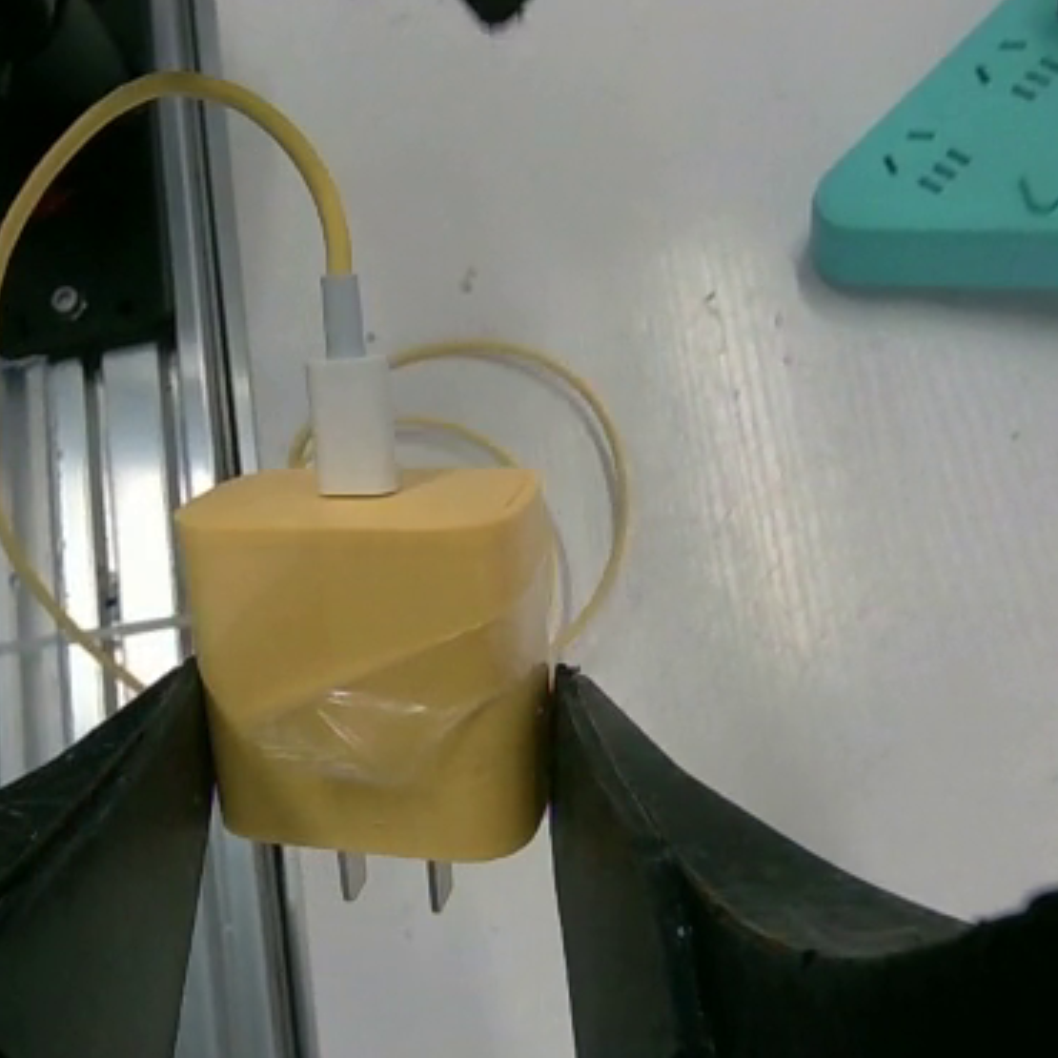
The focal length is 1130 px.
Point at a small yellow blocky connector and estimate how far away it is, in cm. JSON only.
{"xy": [370, 630], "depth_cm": 12.5}
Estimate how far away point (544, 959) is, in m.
0.344
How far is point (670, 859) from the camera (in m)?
0.083
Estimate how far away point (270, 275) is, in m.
0.417
